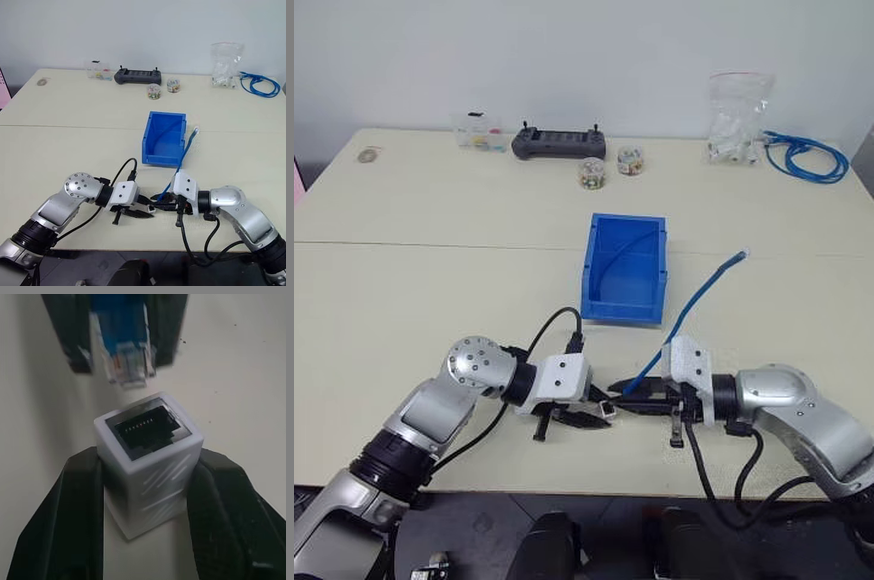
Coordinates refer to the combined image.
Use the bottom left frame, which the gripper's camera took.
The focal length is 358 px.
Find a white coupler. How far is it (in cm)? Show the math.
Position in the image: (146, 456)
Edges: (112, 479), (202, 436)
Size in pixels = sqrt((202 - 112)^2 + (479 - 436)^2) = 100 px
Physical size: about 2.3 cm
Distance from the camera = focal length * physical size / size in pixels = 358 * 2.3 / 100 = 8.2 cm
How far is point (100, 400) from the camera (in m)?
0.120
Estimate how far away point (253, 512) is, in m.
0.067
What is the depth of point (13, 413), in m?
0.118
